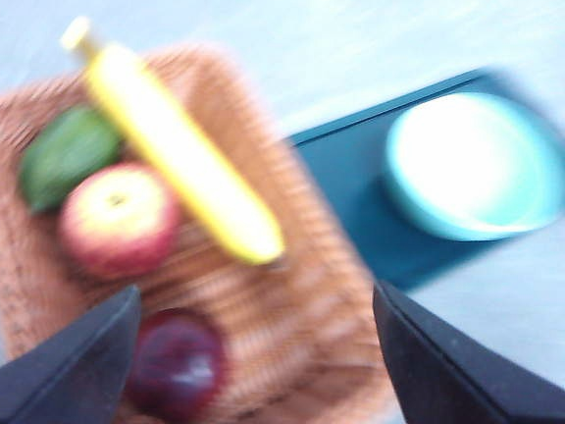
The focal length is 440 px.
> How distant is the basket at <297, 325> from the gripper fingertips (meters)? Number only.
0.198
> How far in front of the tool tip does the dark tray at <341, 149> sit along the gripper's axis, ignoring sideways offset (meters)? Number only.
0.284
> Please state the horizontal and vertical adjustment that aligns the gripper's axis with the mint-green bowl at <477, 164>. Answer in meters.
0.189 to the right, 0.045 down
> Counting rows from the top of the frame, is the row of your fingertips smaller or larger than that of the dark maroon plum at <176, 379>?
smaller
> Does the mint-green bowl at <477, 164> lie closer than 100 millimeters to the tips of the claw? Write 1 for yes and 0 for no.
0
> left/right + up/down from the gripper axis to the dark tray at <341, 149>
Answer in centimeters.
7.4 to the right, 3.6 down
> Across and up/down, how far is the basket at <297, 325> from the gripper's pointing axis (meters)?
0.026 to the right, 0.125 down
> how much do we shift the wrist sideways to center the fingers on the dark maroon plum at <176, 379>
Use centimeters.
4.4 to the left
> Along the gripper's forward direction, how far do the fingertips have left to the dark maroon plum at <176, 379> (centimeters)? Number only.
8.0
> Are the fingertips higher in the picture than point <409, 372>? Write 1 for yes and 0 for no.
1
